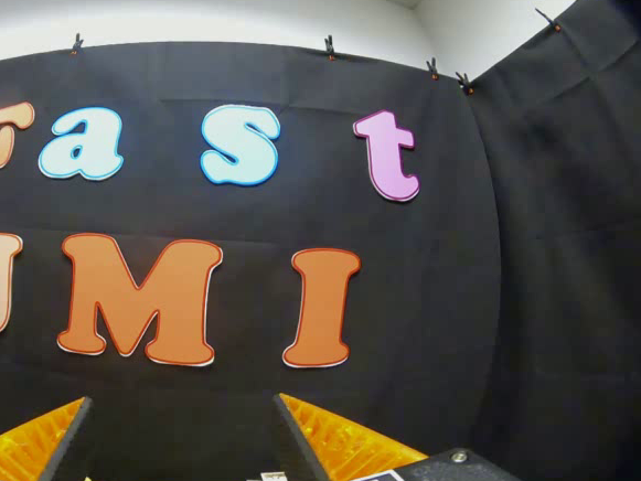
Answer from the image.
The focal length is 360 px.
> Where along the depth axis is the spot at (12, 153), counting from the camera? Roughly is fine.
About 71 cm.
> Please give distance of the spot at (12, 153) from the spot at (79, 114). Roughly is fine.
About 24 cm.
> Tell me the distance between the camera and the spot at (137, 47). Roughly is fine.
About 88 cm.
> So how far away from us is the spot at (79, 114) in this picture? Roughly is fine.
About 78 cm.
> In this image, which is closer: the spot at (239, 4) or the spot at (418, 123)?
The spot at (418, 123).
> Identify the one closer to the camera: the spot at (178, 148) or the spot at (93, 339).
The spot at (93, 339).
